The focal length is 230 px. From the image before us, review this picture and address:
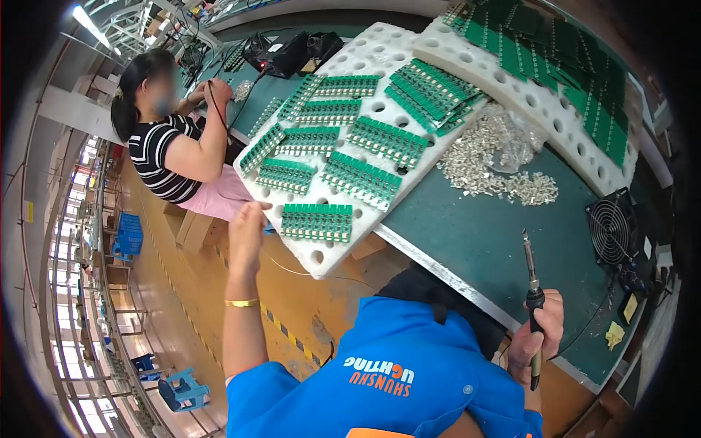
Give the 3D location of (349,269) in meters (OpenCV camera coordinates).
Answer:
(0.021, 0.242, 1.154)

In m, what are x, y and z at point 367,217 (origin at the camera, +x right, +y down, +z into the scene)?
(0.034, -0.009, 0.364)

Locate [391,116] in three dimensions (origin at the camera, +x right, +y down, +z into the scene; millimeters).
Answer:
(86, -200, 382)

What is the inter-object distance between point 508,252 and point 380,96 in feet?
1.237

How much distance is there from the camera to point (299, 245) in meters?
0.403

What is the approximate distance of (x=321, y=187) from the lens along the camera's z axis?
1.320 ft

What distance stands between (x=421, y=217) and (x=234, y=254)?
0.305 meters

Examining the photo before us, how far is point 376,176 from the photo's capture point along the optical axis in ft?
1.202

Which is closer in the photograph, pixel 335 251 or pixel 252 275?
pixel 252 275

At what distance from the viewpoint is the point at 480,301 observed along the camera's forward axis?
12.18 inches

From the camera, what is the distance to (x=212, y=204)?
2.641 ft

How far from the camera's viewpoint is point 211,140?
0.513 m

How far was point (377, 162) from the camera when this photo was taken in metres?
0.373

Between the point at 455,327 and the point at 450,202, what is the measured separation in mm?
233

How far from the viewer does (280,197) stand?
432 mm

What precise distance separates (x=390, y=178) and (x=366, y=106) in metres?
0.165

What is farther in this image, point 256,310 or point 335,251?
point 335,251

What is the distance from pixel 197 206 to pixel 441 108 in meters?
0.910

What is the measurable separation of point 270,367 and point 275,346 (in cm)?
129.8

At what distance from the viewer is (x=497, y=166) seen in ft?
1.031
